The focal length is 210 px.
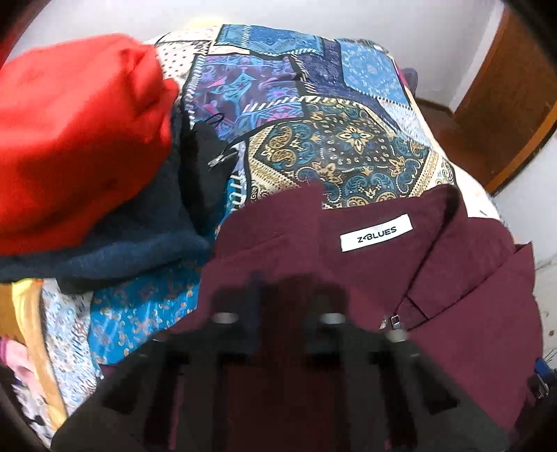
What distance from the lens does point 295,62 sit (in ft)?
1.087

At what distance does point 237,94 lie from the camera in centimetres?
26.3

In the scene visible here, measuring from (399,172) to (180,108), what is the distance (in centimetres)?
31.8

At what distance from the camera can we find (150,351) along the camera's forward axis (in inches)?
2.39

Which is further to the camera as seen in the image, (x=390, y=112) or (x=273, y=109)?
(x=390, y=112)

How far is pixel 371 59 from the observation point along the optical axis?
406 millimetres

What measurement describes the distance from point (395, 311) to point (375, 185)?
113 mm

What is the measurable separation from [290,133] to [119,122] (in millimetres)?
176

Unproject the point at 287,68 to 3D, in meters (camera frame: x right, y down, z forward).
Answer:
(0.015, -0.285, 0.315)

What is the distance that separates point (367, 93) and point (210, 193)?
42.5 centimetres

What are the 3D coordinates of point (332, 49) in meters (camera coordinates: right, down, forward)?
(0.127, -0.420, 0.374)

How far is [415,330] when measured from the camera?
5.01 inches

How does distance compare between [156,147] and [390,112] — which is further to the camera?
[390,112]

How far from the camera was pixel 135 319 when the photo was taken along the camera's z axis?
0.188 metres

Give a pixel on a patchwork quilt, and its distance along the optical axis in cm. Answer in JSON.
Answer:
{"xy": [313, 122], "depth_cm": 20.6}

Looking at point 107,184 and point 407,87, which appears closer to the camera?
point 107,184

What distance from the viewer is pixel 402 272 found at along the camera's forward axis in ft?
0.491

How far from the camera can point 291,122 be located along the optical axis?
0.210m
